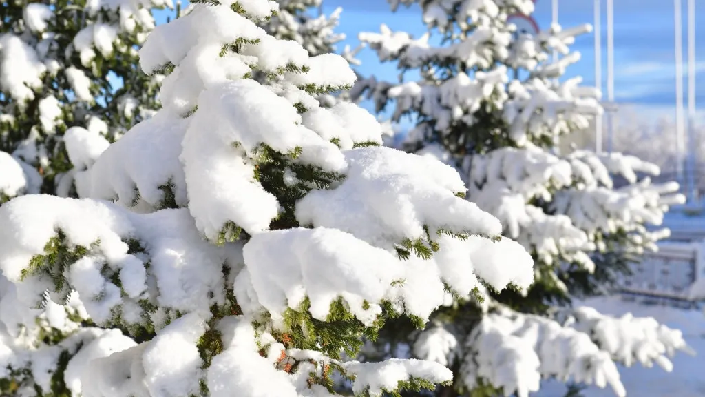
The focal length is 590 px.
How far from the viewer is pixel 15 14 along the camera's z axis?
213 inches

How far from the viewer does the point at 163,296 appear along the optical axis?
1.89 metres

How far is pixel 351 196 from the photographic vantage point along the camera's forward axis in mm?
1867

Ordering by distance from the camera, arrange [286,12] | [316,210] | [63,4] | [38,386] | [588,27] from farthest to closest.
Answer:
[286,12] → [588,27] → [63,4] → [38,386] → [316,210]

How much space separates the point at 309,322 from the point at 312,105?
2.82ft

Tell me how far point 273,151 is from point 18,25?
15.3ft

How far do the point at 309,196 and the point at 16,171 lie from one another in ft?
10.5

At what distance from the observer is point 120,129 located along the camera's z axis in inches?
213

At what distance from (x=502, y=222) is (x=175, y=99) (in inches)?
160

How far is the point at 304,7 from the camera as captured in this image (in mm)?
13008

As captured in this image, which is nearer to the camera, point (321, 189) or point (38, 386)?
point (321, 189)

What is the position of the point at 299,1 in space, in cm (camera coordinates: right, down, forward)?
(-113, -418, 1259)

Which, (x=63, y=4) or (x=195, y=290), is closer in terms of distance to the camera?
(x=195, y=290)

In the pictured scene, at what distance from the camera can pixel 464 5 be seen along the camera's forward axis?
7133 millimetres

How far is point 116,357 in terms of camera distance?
2.20 meters

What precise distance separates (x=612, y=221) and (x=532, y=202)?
0.90 meters

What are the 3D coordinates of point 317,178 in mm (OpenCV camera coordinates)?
(-117, -68, 1992)

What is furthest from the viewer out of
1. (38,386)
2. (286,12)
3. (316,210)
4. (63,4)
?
(286,12)

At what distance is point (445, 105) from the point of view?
6.62m

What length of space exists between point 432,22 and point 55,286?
6.47m

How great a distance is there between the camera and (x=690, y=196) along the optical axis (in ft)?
112

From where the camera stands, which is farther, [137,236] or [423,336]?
[423,336]

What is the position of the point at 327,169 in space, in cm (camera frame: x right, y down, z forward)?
(-8, -10, 195)
